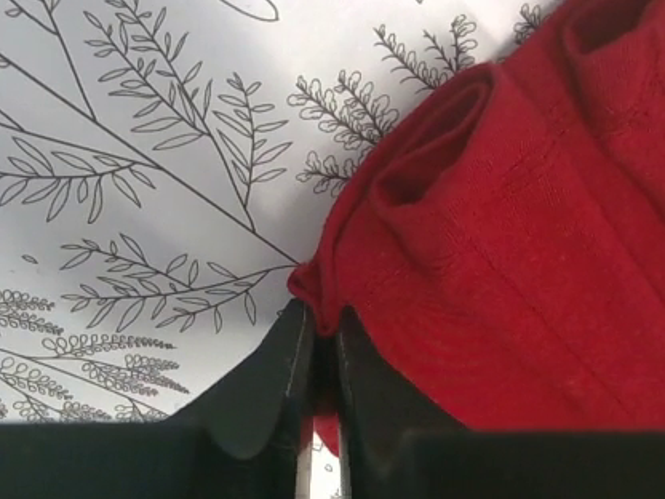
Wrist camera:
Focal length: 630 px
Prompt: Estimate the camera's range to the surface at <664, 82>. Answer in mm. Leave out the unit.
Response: 134

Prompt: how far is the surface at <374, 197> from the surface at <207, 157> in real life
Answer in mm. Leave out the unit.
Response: 36

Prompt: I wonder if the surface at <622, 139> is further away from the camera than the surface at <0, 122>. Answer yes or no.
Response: yes

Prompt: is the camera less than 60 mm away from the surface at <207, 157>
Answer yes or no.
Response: no

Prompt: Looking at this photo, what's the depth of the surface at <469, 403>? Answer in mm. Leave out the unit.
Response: 168

